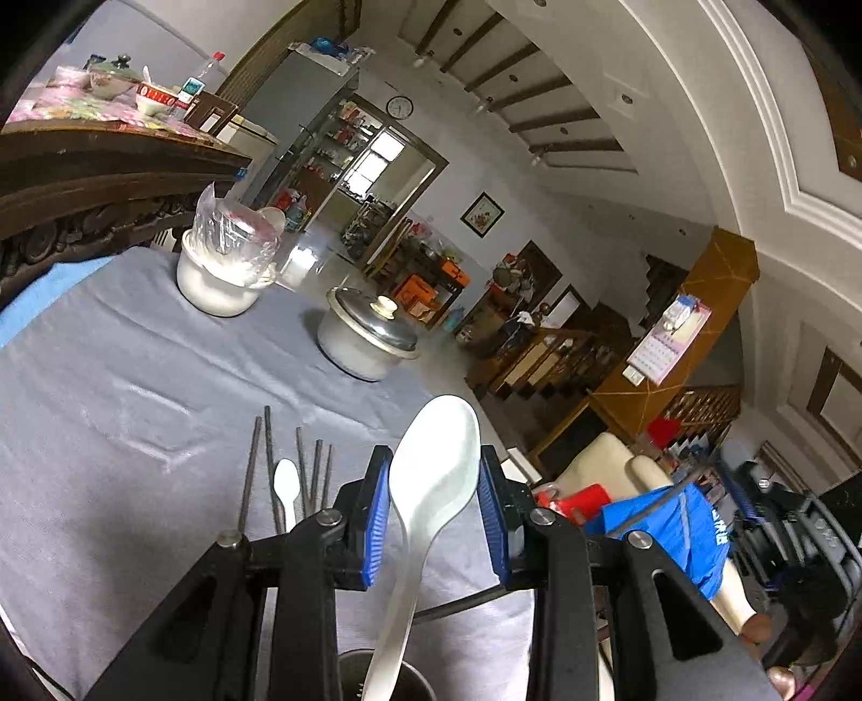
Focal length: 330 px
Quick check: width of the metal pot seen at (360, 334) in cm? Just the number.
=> 19.4
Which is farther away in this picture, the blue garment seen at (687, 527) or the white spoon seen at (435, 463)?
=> blue garment
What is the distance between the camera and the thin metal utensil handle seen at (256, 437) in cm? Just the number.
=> 33.6
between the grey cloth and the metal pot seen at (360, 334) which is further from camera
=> metal pot
